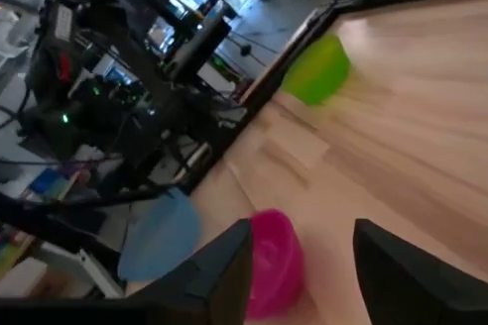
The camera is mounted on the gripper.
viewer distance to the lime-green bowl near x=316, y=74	495 millimetres
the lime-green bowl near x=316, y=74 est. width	103 millimetres
